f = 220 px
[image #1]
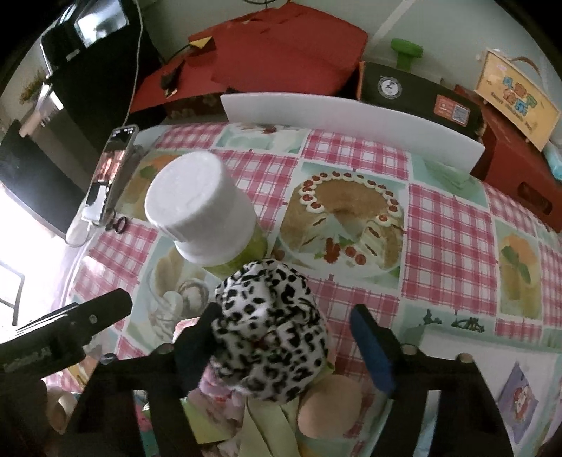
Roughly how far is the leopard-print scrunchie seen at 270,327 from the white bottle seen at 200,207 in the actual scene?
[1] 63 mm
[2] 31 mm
[1]
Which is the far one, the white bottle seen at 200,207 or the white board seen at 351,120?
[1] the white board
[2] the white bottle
[1]
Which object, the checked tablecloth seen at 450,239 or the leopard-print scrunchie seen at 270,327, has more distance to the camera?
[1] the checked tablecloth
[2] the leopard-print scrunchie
[1]
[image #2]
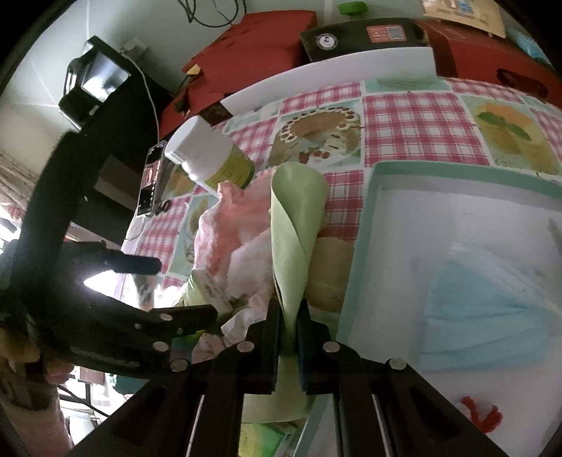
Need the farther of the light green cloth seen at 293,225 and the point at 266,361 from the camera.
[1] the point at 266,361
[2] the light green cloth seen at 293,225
[2]
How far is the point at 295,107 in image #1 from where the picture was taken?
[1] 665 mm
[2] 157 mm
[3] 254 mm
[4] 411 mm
[3]
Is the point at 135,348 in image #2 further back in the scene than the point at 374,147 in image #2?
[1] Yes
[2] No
[2]
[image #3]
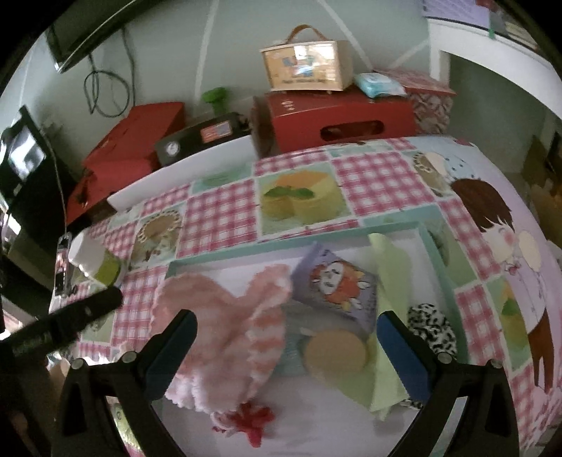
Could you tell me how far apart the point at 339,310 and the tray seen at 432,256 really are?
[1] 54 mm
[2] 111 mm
[2]
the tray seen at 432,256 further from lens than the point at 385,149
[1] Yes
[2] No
[2]
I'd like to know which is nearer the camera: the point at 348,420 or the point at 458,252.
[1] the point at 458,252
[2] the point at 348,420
[2]
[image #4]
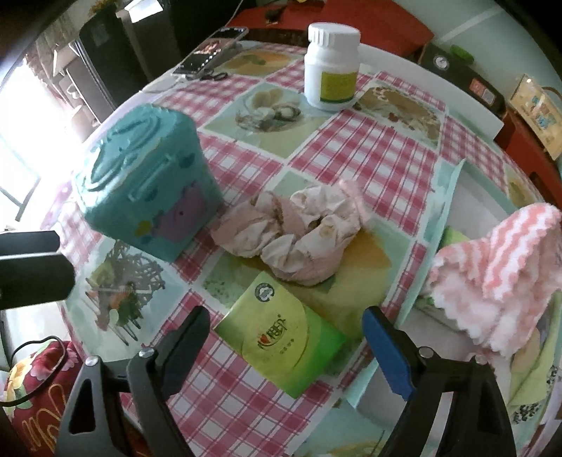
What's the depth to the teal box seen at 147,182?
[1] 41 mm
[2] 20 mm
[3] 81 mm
[3]
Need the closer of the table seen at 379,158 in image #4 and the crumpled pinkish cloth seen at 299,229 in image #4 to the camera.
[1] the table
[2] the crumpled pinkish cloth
[2]
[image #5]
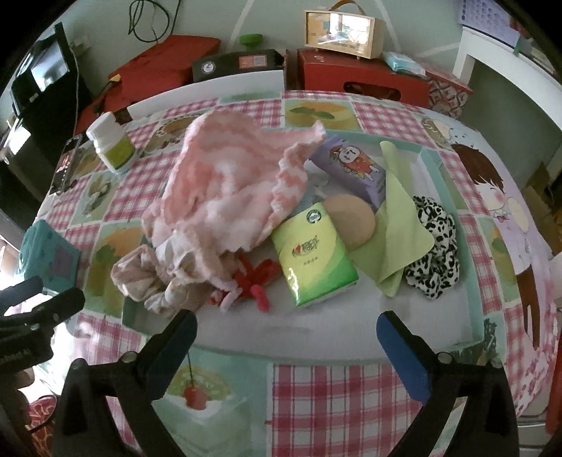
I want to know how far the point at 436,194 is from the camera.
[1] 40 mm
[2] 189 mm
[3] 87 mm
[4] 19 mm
[2]
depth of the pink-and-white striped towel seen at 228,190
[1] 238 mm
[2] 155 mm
[2]
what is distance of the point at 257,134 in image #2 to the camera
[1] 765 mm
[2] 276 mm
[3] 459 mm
[2]
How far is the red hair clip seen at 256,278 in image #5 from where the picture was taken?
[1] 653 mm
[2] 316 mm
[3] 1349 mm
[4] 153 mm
[4]
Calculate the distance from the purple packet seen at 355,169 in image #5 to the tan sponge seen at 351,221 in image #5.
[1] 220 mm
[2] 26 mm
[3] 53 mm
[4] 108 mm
[3]
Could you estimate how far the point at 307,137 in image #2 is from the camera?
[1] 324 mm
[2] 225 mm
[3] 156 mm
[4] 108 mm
[2]
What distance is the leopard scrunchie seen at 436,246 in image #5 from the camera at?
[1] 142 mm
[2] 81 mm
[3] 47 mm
[1]
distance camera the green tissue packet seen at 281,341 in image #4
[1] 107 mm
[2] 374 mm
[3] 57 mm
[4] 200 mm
[1]
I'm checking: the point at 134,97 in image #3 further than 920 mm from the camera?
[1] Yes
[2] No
[2]
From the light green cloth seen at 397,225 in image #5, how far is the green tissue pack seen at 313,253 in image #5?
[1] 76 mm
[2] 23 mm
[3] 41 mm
[1]
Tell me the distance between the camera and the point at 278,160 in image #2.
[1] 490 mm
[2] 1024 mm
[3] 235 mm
[3]
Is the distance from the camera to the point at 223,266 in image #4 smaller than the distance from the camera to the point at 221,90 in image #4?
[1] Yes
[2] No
[1]
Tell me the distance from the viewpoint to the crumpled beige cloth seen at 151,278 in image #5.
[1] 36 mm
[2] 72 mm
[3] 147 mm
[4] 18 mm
[3]
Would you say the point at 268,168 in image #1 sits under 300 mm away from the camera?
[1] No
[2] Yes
[2]
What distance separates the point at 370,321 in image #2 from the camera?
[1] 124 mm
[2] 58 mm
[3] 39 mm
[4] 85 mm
[1]
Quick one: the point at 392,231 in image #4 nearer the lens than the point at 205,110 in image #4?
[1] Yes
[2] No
[1]
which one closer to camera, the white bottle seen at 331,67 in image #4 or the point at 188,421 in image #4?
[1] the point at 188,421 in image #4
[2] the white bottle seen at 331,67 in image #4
[1]
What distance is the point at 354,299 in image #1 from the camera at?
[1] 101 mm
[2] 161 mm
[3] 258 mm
[2]
